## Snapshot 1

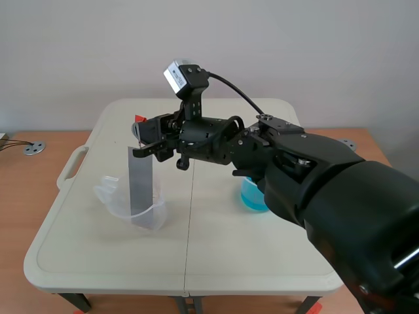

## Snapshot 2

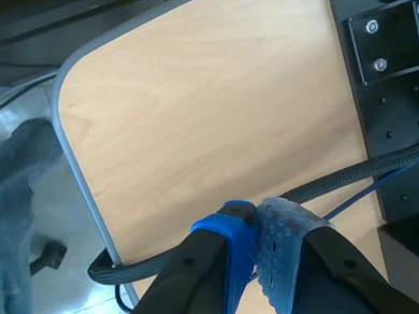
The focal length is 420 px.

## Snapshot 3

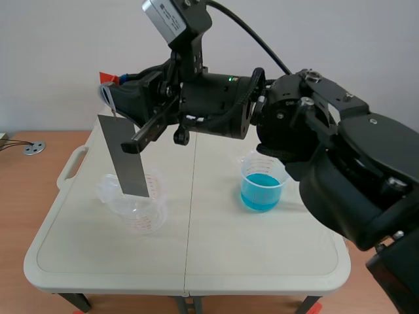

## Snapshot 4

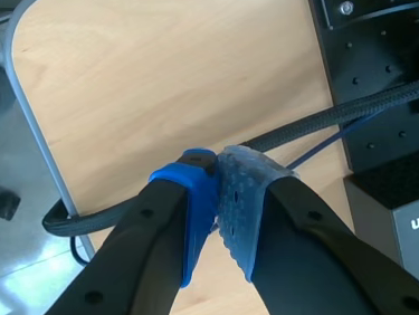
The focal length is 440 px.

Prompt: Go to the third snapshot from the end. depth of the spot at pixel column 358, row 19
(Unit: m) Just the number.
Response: 0.335

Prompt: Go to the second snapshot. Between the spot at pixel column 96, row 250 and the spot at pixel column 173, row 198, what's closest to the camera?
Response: spot at pixel column 173, row 198

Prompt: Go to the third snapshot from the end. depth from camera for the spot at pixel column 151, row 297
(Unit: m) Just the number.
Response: 0.078

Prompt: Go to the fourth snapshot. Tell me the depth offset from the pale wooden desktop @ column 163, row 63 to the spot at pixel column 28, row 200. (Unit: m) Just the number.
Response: 0.768

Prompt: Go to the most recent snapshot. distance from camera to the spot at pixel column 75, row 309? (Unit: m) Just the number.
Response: 0.065

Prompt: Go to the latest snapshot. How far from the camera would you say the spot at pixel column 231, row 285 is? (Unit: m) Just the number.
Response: 0.405

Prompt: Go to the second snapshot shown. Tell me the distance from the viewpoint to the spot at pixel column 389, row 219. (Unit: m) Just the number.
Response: 0.374

